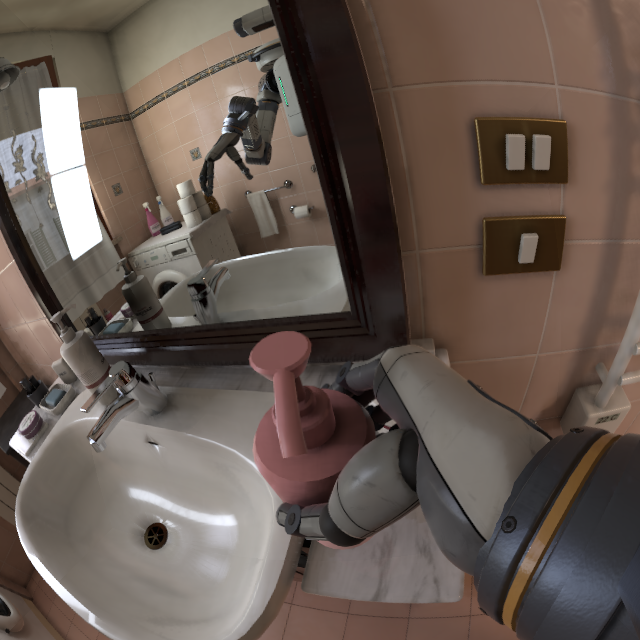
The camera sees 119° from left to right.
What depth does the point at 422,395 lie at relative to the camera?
9.8 centimetres

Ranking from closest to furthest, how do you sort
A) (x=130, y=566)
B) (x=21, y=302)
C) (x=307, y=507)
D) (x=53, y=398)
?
(x=307, y=507)
(x=130, y=566)
(x=53, y=398)
(x=21, y=302)

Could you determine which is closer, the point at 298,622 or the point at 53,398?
the point at 53,398

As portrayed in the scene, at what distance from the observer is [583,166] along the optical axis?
24.2 centimetres

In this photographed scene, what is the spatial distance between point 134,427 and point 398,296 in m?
0.466

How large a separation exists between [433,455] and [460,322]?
0.384 m

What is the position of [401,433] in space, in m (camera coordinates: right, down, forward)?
(0.027, 0.038, 0.095)

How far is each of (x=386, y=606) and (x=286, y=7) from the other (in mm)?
1347

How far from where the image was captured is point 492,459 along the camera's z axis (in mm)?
62

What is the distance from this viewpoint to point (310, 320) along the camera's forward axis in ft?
1.377

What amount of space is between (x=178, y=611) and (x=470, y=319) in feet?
1.940

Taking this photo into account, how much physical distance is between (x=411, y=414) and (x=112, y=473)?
0.659 metres

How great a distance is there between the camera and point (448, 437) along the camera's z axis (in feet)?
0.248

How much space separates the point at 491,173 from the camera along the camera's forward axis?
11.00 inches

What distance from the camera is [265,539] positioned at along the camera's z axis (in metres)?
0.299

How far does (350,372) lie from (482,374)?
397mm

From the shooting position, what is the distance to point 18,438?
480mm

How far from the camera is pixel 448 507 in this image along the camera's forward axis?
0.062 m

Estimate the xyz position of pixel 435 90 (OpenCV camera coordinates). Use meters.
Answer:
(0.123, -0.244, 0.247)

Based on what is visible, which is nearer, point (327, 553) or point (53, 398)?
point (327, 553)

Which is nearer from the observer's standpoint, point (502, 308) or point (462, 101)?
point (462, 101)

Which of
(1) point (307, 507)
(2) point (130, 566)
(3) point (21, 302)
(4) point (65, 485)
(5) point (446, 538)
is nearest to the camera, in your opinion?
(5) point (446, 538)

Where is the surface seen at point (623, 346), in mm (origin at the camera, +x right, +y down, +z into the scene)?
(475, 41, 312)
